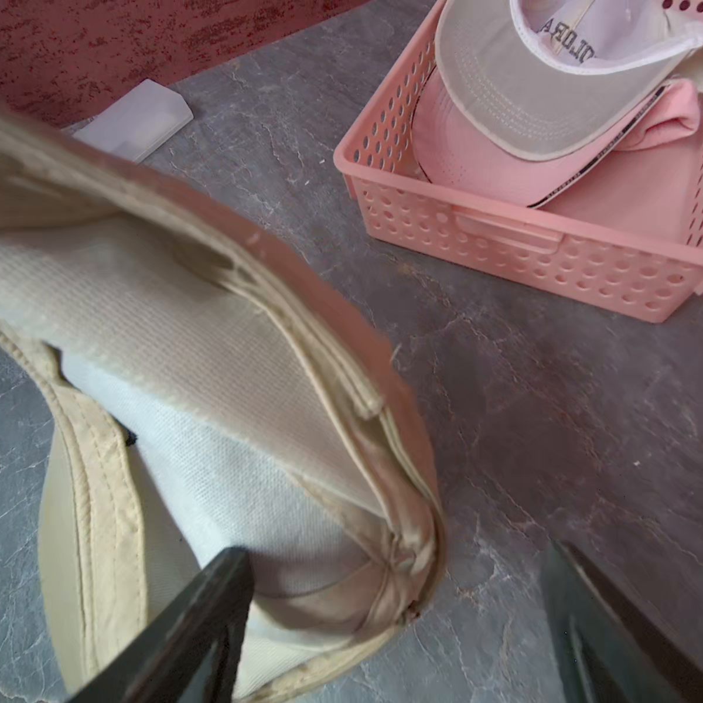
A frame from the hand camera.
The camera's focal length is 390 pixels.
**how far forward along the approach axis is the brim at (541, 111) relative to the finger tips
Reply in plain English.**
Ignoring sideways offset, the brim at (541, 111) is ahead of the fingertips along the tool axis by 31 centimeters.

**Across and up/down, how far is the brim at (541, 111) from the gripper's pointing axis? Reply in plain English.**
The alignment correction needed for the brim at (541, 111) in the end effector's frame is 12 centimeters right and 10 centimeters up.

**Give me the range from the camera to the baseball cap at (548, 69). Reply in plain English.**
The baseball cap at (548, 69) sits 33 centimeters from the camera.

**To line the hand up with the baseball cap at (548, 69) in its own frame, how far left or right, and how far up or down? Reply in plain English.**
In the end effector's frame, pointing the fingers straight at the baseball cap at (548, 69) calls for a shift of 13 centimeters right and 13 centimeters up.

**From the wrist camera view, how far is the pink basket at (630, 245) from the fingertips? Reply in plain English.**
Distance from the claw tips to the pink basket at (630, 245) is estimated at 21 centimeters.

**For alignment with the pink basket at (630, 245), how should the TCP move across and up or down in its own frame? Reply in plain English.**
Aligning the claw with the pink basket at (630, 245) in the gripper frame takes 13 centimeters right and 4 centimeters up.

